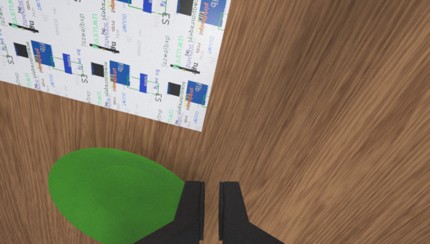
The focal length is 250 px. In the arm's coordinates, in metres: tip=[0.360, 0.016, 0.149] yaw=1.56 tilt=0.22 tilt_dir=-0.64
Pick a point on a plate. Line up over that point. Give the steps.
Plate: at (114, 193)
Where the gripper would land: (231, 88)
Gap right in the picture ≈ -0.151 m
Gap up in the picture ≈ -0.169 m
Picture right, in the arm's axes = (cos(yaw), sin(yaw)) = (cos(1.56), sin(1.56)) = (0.011, 1.000)
Picture up, in the arm's axes = (-sin(yaw), cos(yaw)) = (-1.000, 0.011)
Move = gap right × picture right + gap up × picture up = -0.151 × (0.011, 1.000) + (-0.169) × (-1.000, 0.011) = (0.167, -0.153) m
Goal = tip + move = (0.360, 0.016) + (0.167, -0.153) = (0.527, -0.137) m
Distance to move = √(0.167² + (-0.153)²) = 0.226 m
Lined up before the move (within 0.02 m)? 0.226 ≥ 0.02, so no
